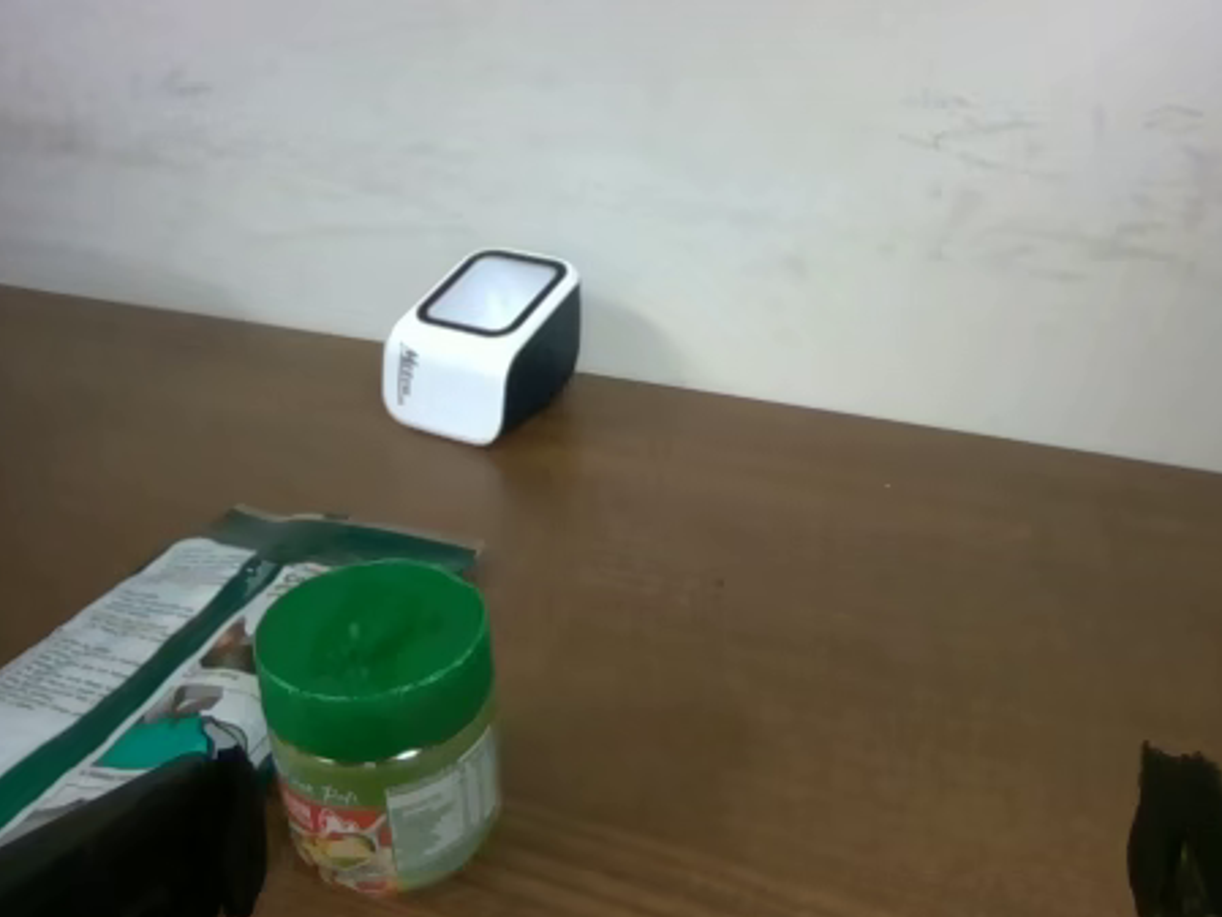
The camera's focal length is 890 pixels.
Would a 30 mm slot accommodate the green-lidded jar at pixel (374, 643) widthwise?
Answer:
no
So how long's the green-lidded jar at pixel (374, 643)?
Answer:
99 mm
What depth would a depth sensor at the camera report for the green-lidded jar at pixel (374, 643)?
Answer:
251 mm
